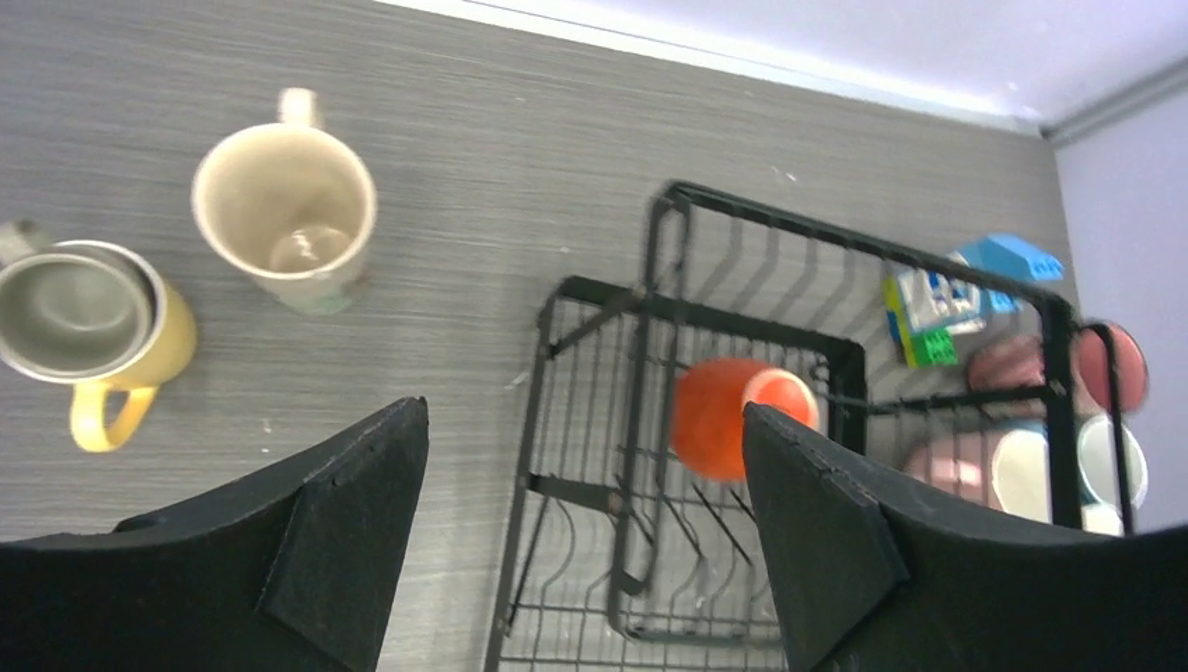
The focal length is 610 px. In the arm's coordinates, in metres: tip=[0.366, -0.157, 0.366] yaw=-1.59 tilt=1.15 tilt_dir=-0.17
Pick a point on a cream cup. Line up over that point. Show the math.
Cream cup: at (286, 209)
Where the gripper would land: (448, 468)
Offset right in the image ≈ -0.126 m
Offset up in the image ≈ 0.174 m
Image right, in the arm's axes = (cos(yaw), sin(yaw)) = (cos(-1.59), sin(-1.59)) = (-0.019, -1.000)
Image up, in the arm's axes = (-sin(yaw), cos(yaw)) = (1.000, -0.019)
Move = offset right × image right + offset up × image up = -0.126 × (-0.019, -1.000) + 0.174 × (1.000, -0.019) = (0.176, 0.123) m
Goal = tip + move = (0.366, -0.157) + (0.176, 0.123) = (0.542, -0.034) m
Length of the move = √(0.176² + 0.123²) = 0.215 m
Already lined up (within 0.02 m)? 0.215 ≥ 0.02, so no
